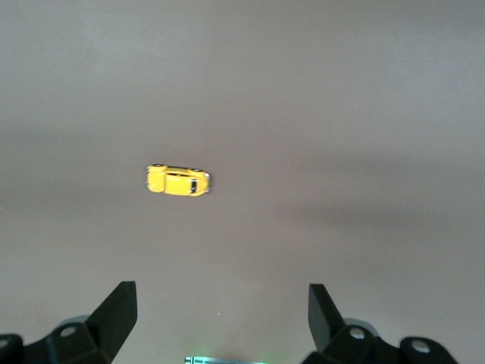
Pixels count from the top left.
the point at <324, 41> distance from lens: 457 mm
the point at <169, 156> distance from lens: 519 mm
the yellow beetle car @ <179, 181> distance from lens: 500 mm
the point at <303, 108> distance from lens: 489 mm
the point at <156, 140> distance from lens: 511 mm
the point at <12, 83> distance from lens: 487 mm
